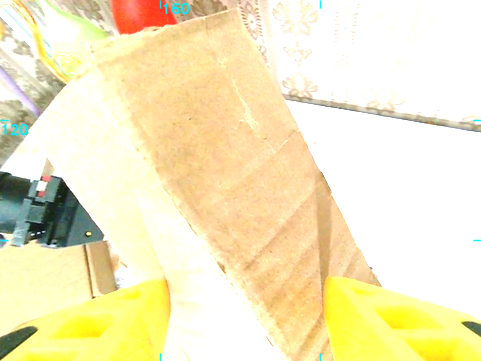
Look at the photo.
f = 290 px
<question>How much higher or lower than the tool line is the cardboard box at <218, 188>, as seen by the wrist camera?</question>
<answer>39 millimeters up</answer>
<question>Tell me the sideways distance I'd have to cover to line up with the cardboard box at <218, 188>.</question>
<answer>7 millimeters to the left</answer>
